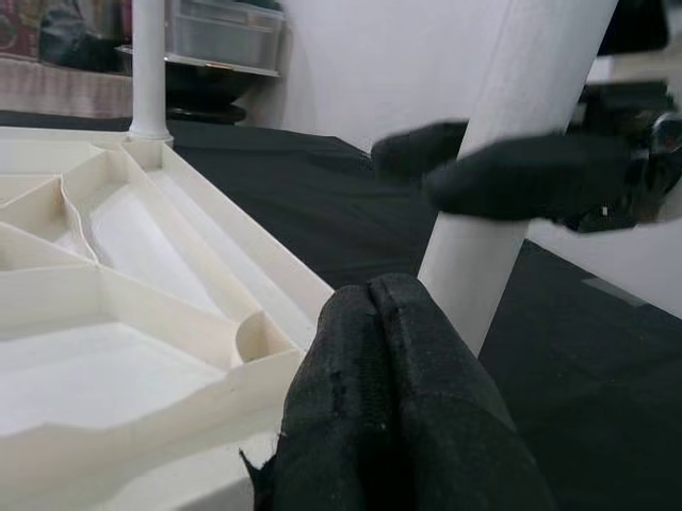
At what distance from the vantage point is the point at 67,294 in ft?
0.79

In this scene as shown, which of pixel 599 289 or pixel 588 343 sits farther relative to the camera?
pixel 599 289

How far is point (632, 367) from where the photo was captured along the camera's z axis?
0.35 meters

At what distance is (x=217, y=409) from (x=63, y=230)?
229mm

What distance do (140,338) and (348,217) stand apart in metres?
0.33

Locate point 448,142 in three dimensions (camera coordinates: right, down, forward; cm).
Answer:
(4.1, -4.6, 18.1)

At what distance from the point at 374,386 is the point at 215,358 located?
18.0 centimetres

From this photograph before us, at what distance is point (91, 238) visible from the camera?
323 millimetres

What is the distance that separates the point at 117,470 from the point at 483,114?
180 millimetres

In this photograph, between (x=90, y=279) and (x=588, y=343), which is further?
(x=588, y=343)

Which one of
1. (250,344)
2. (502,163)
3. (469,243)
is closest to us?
(502,163)

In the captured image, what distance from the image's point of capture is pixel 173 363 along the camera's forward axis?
225mm

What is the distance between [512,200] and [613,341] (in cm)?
31.9

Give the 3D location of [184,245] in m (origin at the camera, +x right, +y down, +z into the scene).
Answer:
(-0.125, -0.005, 0.326)

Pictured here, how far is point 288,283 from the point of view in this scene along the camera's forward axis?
28.9 centimetres

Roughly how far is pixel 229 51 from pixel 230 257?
2.812 feet

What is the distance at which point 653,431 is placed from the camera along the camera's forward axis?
0.28m

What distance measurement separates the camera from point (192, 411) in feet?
0.54

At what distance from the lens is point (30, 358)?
21.3cm

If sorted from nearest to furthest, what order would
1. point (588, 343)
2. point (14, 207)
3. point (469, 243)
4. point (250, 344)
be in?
point (469, 243) → point (250, 344) → point (14, 207) → point (588, 343)

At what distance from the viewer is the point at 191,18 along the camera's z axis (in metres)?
0.95

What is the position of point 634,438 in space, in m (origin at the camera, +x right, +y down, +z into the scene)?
(0.174, 0.114, 0.265)

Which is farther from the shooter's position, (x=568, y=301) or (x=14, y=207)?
(x=568, y=301)
